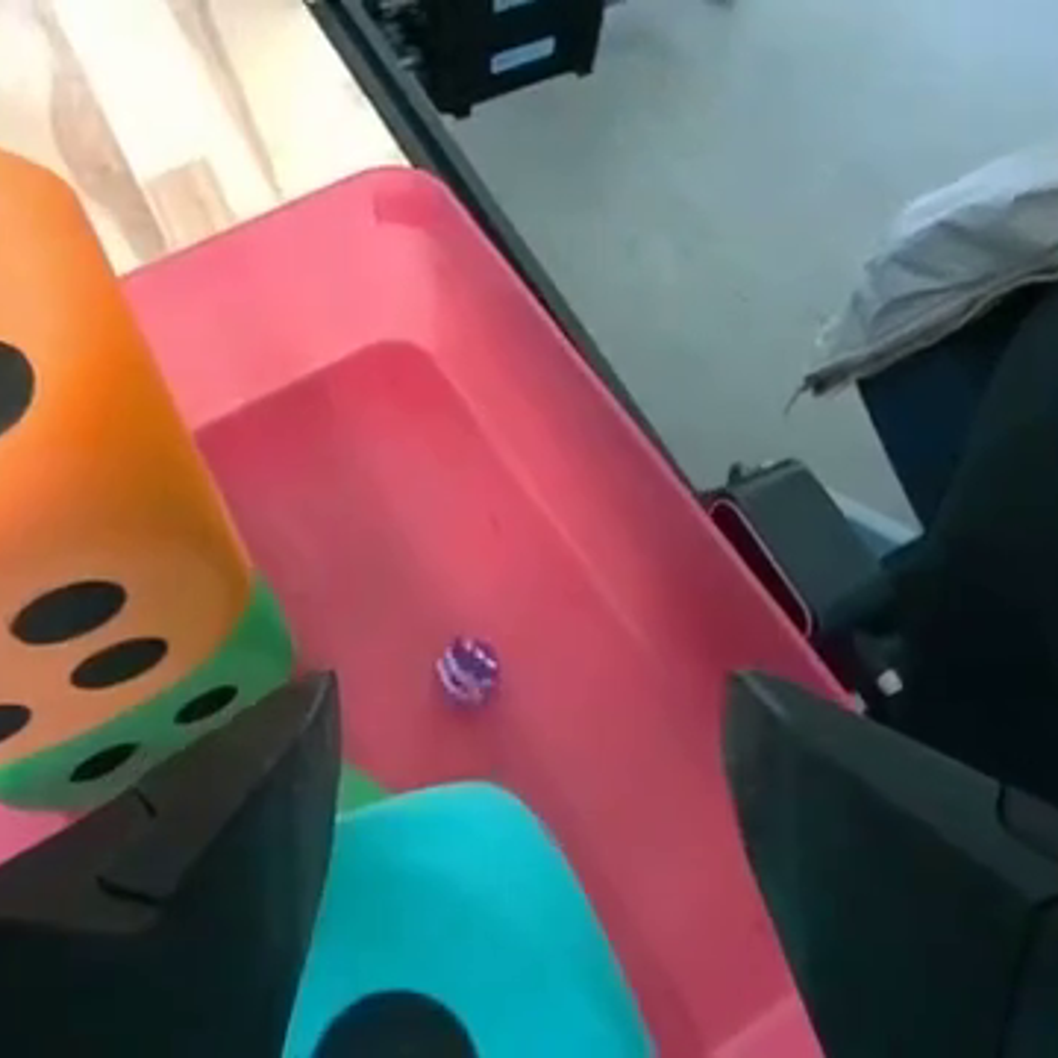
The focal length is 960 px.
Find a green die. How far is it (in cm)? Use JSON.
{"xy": [63, 780], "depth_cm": 22.1}
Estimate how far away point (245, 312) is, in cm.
29.2
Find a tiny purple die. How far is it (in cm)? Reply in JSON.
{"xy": [465, 665], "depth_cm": 27.6}
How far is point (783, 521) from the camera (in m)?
0.238
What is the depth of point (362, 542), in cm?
29.6
